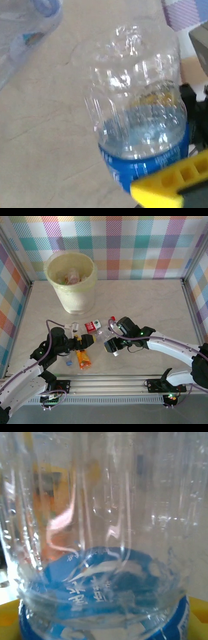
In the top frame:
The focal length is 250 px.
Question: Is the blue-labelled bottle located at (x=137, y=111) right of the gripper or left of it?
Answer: Confirmed: right.

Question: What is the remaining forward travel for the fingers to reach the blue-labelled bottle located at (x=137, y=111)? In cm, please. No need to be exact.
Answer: Roughly 7 cm ahead of the tips.

